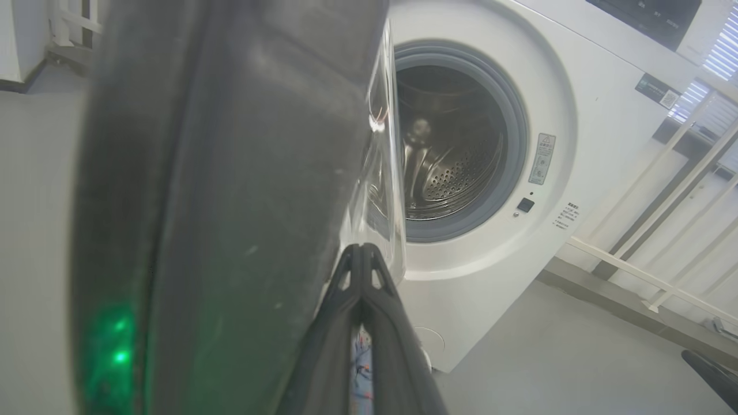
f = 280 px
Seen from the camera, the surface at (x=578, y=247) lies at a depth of 133 cm.
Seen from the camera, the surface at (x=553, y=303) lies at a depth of 120 cm.
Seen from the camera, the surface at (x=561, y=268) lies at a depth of 140 cm.
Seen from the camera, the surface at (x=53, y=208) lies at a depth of 63 cm.
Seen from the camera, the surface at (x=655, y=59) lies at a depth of 36 cm.
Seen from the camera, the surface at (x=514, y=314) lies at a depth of 102 cm.
